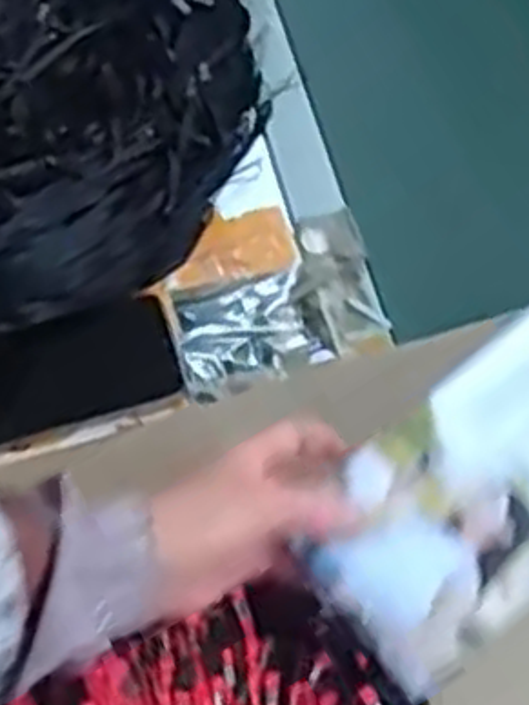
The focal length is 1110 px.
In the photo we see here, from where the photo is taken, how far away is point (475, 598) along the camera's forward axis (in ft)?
1.701

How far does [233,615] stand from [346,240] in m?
0.288

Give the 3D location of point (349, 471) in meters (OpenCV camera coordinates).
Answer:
(0.039, 0.055, 0.533)

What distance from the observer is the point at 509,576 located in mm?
517

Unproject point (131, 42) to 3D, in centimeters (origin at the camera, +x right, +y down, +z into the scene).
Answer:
(-9.4, -22.0, 76.9)

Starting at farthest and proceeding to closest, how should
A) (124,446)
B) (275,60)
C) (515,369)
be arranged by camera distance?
1. (275,60)
2. (124,446)
3. (515,369)

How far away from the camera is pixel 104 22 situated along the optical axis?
2.526 ft

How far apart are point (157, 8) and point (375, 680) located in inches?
18.76

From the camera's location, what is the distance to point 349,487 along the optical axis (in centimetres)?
53.2

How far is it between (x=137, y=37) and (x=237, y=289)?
0.644ft

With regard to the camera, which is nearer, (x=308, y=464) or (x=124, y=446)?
(x=308, y=464)

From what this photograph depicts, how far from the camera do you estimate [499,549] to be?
51.9 cm

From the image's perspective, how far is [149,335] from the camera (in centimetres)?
77.2

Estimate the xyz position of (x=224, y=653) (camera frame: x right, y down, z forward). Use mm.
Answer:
(-22, 155, 584)

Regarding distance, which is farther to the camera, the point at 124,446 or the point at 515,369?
the point at 124,446

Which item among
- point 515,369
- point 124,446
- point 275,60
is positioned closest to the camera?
point 515,369

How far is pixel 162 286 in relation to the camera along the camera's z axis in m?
0.748

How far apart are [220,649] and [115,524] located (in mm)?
135

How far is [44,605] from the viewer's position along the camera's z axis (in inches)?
18.30

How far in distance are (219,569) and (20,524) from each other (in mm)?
95

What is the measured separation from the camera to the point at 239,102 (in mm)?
803

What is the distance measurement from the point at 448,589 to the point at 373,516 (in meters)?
0.045
